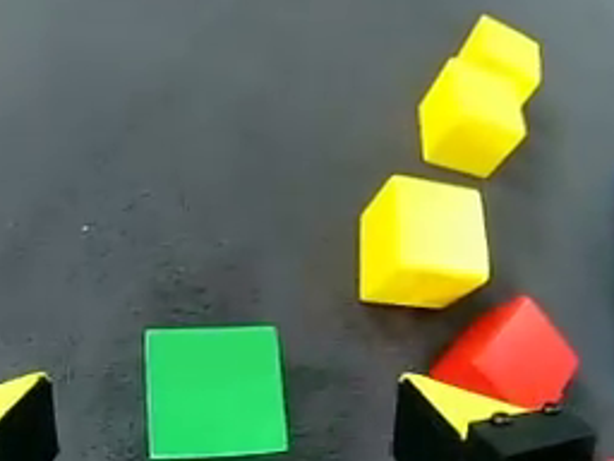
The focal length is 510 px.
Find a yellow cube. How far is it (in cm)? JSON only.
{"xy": [423, 226], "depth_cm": 13.4}
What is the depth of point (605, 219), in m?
0.189
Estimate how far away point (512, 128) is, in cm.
16.2
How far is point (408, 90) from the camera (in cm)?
20.5
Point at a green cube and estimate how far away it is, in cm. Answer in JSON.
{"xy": [214, 378], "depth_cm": 10.5}
